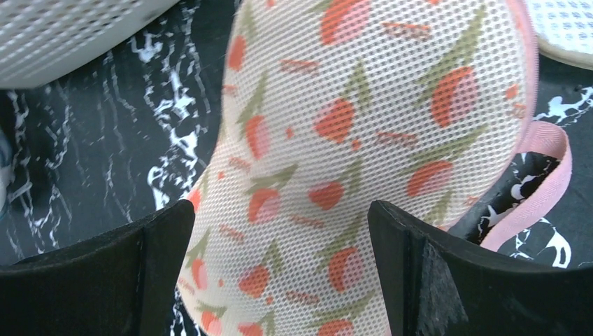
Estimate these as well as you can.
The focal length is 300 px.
Question: If an object sitting exactly at the photo's centre swapped places with the pink loop strap near <546, 138>, which way would that object move, left or right?
Answer: right

Question: Would pushing the pink loop strap near <546, 138> toward the gripper mean moving it rightward in the camera's view?
Answer: no

